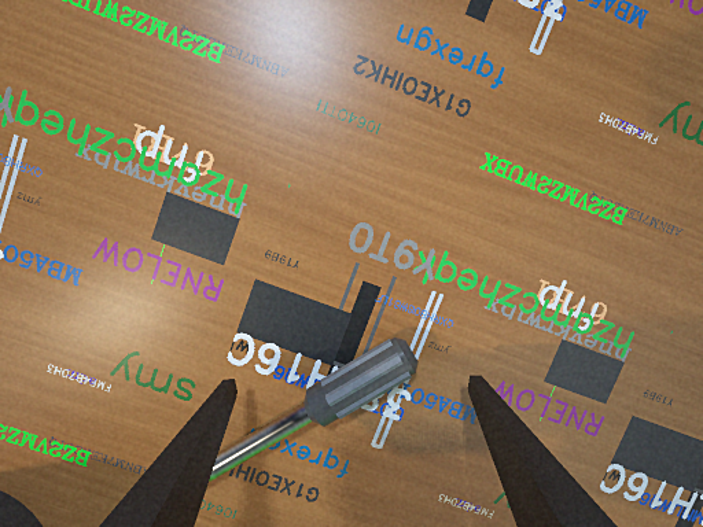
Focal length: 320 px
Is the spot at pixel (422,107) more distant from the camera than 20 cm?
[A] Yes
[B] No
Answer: B
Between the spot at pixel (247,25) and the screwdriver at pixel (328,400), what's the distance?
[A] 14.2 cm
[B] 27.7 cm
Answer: A
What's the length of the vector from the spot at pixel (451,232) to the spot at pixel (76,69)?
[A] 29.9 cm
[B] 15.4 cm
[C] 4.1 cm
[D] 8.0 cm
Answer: B
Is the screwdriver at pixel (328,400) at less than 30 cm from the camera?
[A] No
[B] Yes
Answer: B
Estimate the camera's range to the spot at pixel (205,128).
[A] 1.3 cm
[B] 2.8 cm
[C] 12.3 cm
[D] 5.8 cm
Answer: C
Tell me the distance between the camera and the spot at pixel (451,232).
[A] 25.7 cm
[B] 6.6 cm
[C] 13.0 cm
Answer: C
